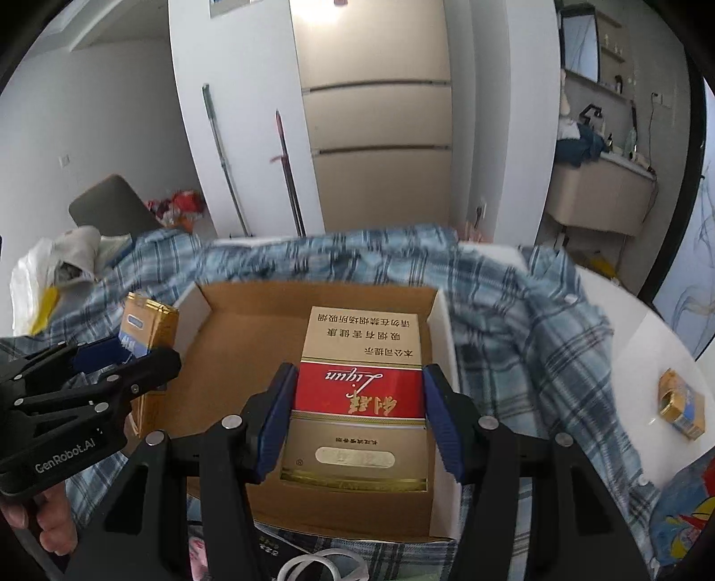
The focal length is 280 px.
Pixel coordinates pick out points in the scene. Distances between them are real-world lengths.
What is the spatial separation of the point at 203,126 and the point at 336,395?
1821 millimetres

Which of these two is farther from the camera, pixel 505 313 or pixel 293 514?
pixel 505 313

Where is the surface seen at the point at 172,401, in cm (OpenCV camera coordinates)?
(-16.4, 9.1, 19.2)

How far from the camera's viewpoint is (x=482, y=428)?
7.2 cm

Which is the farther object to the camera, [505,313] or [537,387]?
[505,313]

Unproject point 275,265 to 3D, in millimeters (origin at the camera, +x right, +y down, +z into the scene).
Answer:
(-97, -39, 315)

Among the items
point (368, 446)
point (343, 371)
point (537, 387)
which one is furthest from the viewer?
point (537, 387)

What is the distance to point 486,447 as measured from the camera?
0.218ft

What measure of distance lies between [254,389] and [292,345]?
2.08 inches

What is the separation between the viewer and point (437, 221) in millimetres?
1057

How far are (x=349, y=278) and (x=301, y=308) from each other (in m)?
0.071

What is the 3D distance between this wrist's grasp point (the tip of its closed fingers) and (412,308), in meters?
0.118

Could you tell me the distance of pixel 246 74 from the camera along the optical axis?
1036 mm

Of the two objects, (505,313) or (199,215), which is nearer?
(505,313)

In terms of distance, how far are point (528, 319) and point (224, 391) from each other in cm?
26.1

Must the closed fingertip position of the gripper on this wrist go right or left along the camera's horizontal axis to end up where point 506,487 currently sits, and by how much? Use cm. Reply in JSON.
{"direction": "right", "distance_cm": 3.6}

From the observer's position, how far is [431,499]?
130 millimetres

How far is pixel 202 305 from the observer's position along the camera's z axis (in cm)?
25.9

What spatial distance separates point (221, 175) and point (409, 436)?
183.3 centimetres

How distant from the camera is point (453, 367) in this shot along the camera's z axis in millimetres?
161

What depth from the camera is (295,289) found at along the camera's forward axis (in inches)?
9.45

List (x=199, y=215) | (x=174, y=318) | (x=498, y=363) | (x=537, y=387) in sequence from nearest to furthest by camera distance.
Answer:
(x=174, y=318) → (x=537, y=387) → (x=498, y=363) → (x=199, y=215)

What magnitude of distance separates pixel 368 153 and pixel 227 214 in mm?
1201

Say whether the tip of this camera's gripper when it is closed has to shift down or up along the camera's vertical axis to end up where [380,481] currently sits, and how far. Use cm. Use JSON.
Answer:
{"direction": "down", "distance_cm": 3.3}

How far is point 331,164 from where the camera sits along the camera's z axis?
37.22 inches

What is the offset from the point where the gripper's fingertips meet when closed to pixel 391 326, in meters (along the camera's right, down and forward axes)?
(0.016, -0.023, 0.005)

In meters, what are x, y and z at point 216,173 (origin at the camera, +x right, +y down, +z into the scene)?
(-0.895, -0.802, 1.462)
